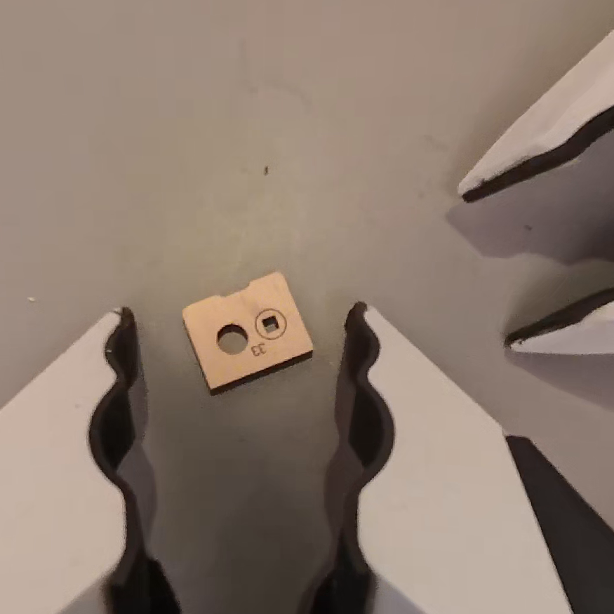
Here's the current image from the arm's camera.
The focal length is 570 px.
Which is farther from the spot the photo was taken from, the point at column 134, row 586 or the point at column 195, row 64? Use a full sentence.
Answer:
For the point at column 134, row 586 versus the point at column 195, row 64, the deeper object is the point at column 195, row 64.
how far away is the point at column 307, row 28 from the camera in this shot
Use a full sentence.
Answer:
From the viewpoint of this photo, the point at column 307, row 28 is 18.1cm away.
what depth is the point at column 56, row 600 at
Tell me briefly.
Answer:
The depth of the point at column 56, row 600 is 6.0cm.
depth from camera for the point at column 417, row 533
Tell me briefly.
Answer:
The depth of the point at column 417, row 533 is 7.5cm.
